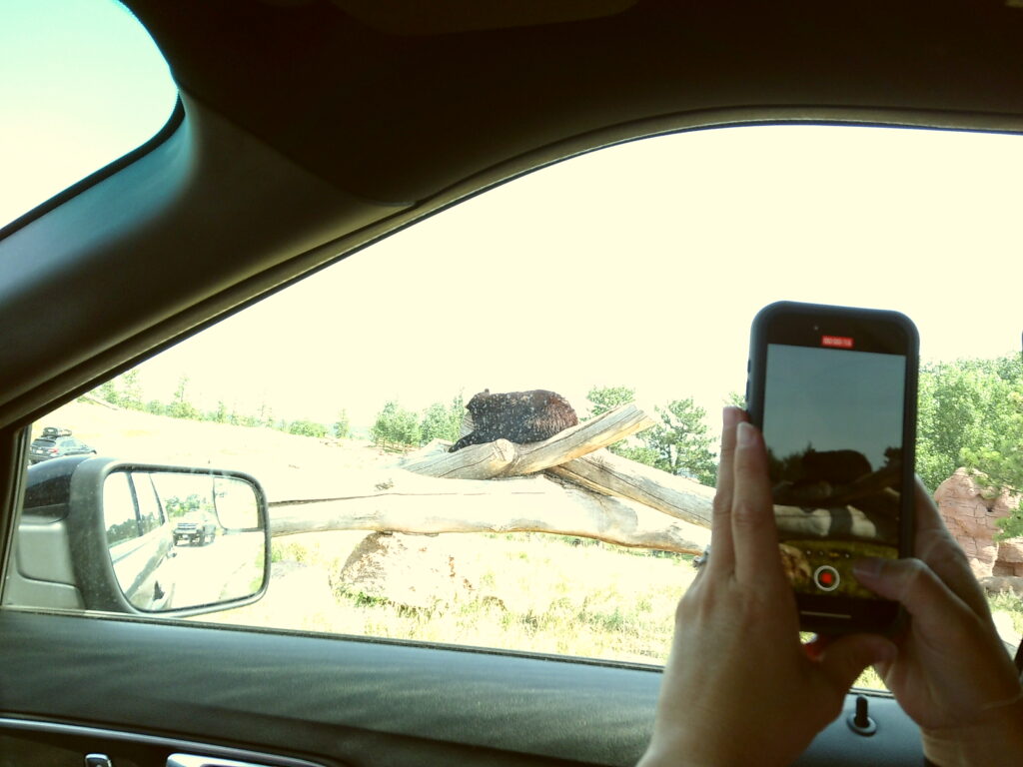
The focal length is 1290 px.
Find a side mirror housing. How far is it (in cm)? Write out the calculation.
Location: (140, 539)
Edges: (17, 537), (269, 541)
Span in the image = sqrt((269 - 17)^2 + (541 - 537)^2) = 252 px
Physical span ≈ 27.0 cm
Depth = focal length * physical span / span in the image = 1290 * 27.0 / 252 = 138.2 cm
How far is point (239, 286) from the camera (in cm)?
124.4
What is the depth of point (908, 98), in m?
1.16
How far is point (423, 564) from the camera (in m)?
1.43
